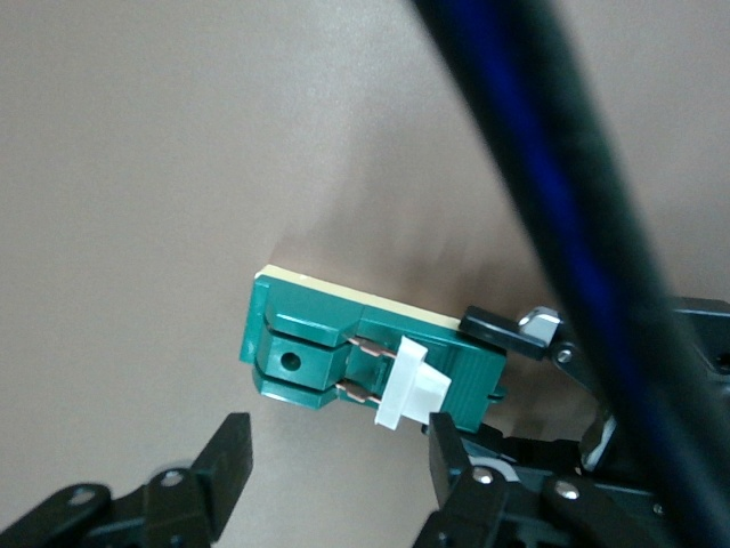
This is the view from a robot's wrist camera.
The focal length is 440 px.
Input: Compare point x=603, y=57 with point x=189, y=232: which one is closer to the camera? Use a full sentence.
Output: In the comparison between point x=603, y=57 and point x=189, y=232, the closer to the camera is point x=603, y=57.
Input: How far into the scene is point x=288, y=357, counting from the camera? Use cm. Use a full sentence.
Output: The distance from the camera to point x=288, y=357 is 18.5 cm.
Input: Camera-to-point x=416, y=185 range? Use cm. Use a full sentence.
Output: Point x=416, y=185 is at a depth of 20.2 cm.
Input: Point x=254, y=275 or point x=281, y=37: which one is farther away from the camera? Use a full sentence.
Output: When point x=254, y=275 and point x=281, y=37 are compared by camera distance, the farther is point x=254, y=275.
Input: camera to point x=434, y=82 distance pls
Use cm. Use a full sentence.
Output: In this image, the depth of point x=434, y=82 is roughly 18.9 cm.
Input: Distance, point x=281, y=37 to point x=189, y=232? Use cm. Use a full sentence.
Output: The vector from point x=281, y=37 to point x=189, y=232 has a length of 10.1 cm.
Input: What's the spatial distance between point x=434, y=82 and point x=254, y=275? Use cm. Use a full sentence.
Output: Going straight from point x=434, y=82 to point x=254, y=275 covers 12.4 cm.
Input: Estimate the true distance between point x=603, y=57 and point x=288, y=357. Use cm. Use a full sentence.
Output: The estimated distance from point x=288, y=357 to point x=603, y=57 is 17.9 cm.
